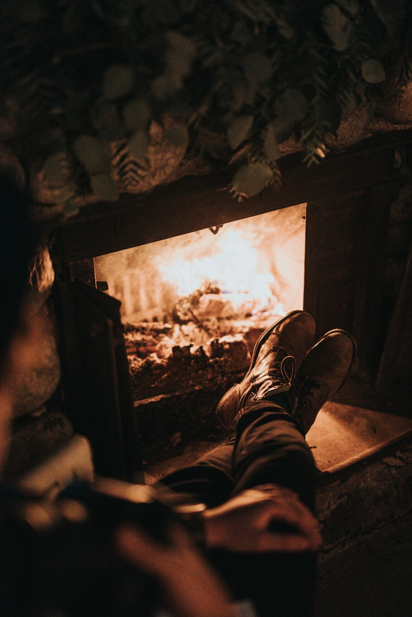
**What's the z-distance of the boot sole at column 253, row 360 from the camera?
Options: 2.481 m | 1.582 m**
1.582 m

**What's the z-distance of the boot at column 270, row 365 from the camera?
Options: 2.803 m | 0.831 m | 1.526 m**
1.526 m

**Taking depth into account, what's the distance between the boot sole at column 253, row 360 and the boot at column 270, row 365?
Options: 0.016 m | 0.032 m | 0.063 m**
0.063 m

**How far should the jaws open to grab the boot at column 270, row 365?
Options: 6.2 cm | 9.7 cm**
9.7 cm

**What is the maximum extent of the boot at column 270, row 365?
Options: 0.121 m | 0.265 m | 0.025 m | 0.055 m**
0.265 m

